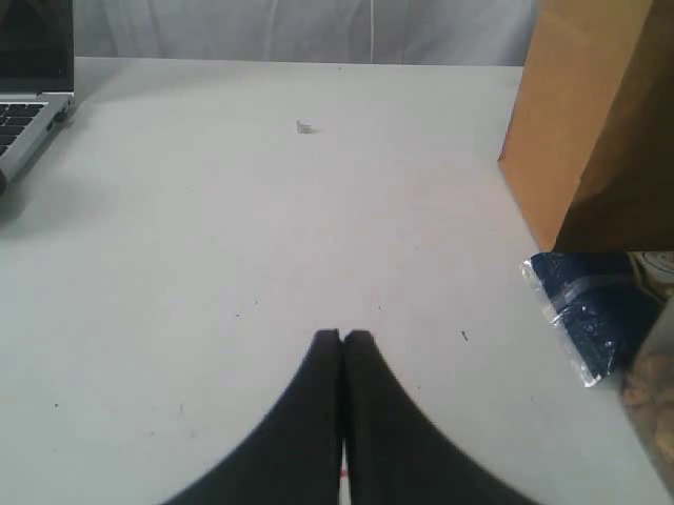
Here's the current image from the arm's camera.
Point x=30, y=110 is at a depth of 50.6 cm.
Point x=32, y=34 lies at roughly 53.4 cm from the camera.
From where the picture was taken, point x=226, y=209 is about 41.4 cm away.
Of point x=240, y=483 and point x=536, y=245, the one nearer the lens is point x=240, y=483.
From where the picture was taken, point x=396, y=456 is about 6.9 cm away.
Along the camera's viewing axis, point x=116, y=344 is 29.7 cm out.
